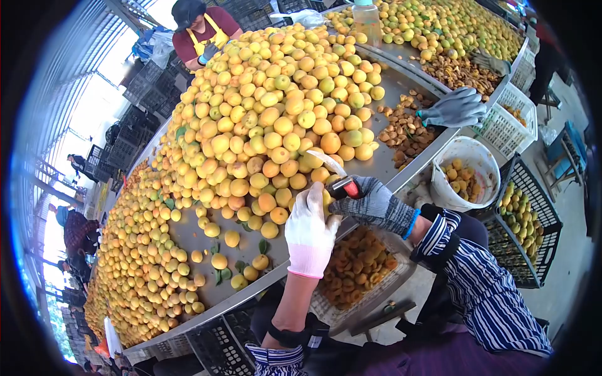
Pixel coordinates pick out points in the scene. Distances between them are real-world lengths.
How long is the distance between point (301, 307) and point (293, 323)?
32 millimetres

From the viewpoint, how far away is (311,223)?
0.269m

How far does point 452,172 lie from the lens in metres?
0.606

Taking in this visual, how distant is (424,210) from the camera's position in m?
0.557

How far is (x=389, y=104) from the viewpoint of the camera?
519 millimetres

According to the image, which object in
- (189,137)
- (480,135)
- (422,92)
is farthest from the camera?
(480,135)

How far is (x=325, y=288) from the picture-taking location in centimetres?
72.0

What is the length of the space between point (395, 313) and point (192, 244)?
2.705 feet

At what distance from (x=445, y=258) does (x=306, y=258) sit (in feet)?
0.729

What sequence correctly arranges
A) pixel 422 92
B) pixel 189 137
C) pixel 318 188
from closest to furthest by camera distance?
pixel 318 188 < pixel 422 92 < pixel 189 137

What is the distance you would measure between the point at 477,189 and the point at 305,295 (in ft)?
2.656

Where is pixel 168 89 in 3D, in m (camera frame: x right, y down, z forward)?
(-1.587, -1.200, 1.539)

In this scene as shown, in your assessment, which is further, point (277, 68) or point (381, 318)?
point (381, 318)

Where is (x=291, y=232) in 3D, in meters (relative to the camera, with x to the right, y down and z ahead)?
(-0.023, 0.059, 0.289)

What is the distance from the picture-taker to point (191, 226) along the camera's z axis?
0.610m

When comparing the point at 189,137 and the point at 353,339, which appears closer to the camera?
the point at 189,137

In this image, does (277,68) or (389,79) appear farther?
(389,79)

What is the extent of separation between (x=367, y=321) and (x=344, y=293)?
0.193m

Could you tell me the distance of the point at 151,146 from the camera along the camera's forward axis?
87.7 cm

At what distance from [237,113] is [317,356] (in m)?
0.640

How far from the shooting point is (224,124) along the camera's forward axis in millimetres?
490

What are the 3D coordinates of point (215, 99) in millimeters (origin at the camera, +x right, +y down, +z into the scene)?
(-276, -286, 483)

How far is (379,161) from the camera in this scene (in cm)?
45.9
